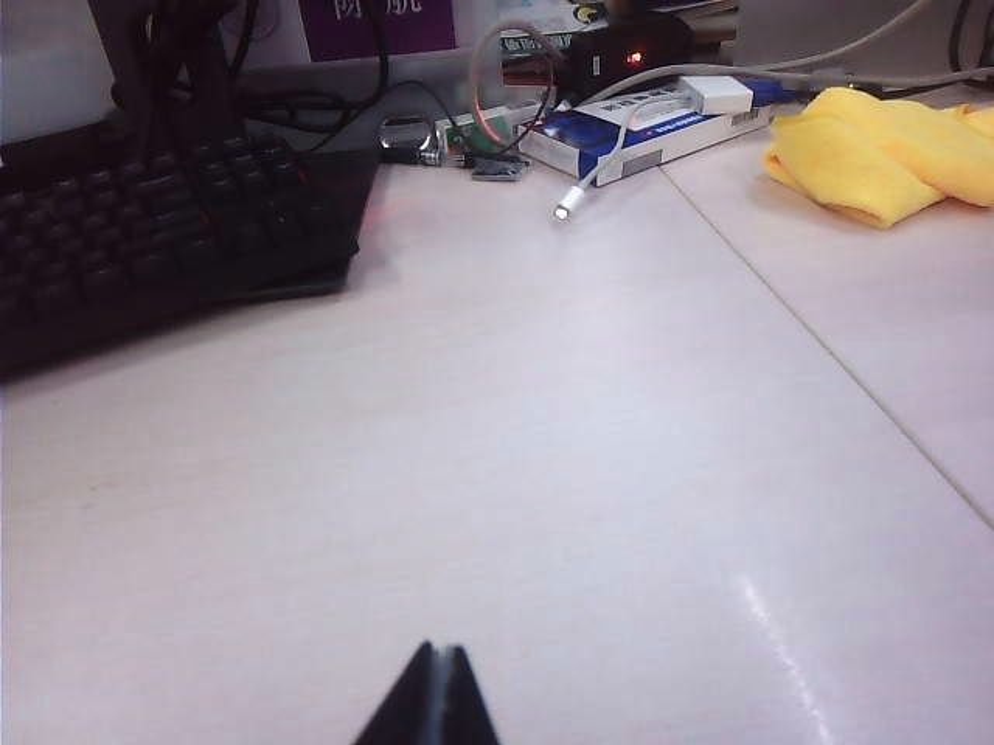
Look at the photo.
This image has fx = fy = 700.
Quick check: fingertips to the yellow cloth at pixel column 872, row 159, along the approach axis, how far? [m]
0.375 meters
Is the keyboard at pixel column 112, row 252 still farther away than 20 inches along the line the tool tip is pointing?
nope
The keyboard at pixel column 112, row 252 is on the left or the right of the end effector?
left
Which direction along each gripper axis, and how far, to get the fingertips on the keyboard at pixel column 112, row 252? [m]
0.204 meters to the left, 0.046 meters down, 0.293 meters forward
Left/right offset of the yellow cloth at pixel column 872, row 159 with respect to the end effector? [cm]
22.4 centimeters to the right
